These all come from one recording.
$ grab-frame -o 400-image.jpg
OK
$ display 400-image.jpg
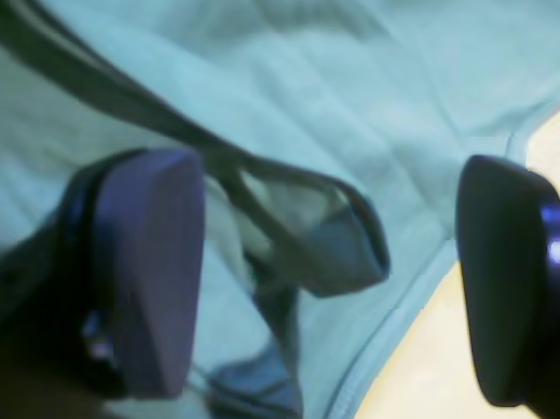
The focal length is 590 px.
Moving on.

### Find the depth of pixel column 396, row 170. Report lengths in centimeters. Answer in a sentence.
Pixel column 396, row 170 sits about 19.4cm away.

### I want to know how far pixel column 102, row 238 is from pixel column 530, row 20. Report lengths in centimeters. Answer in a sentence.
It comes to 19.6cm.

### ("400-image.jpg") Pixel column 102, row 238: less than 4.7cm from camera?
No

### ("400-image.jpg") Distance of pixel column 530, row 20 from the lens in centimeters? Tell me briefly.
About 21.8cm from the camera.

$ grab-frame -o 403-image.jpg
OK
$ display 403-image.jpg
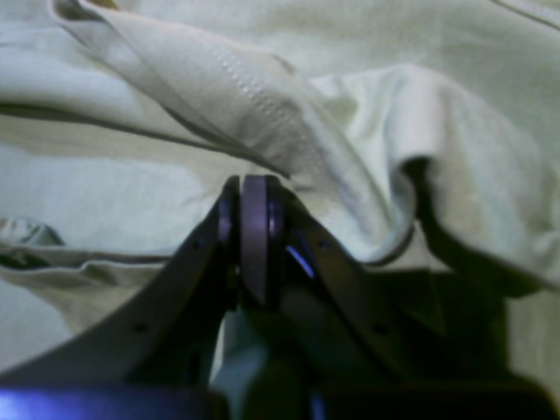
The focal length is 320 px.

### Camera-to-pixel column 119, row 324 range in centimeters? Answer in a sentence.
I'd estimate 5.7cm.

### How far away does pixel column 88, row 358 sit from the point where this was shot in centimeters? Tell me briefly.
4.9cm.

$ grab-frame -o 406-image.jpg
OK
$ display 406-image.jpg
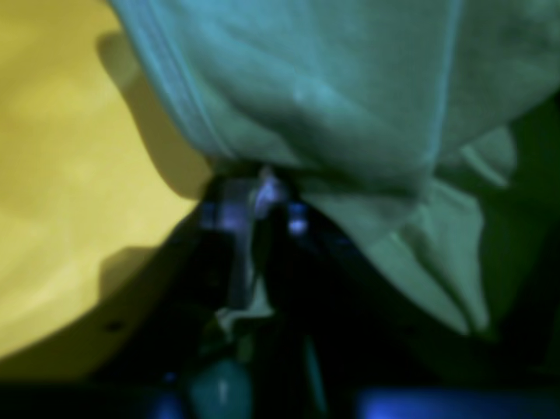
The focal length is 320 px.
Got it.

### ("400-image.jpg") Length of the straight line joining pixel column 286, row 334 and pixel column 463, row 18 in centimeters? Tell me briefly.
Estimated: 12.4cm.

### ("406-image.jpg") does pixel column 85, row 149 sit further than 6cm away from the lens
Yes

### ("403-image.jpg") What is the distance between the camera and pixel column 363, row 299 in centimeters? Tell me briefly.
Around 6.7cm.

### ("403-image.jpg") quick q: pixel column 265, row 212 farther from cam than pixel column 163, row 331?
Yes

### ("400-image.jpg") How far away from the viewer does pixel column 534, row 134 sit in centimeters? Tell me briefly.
Looks like 23.1cm.

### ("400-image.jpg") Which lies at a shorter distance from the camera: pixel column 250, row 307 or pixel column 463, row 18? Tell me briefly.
Pixel column 250, row 307, by the look of it.

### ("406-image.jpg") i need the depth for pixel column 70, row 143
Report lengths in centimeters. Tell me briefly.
Looks like 11.9cm.

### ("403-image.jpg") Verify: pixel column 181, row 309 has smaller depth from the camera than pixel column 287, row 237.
Yes

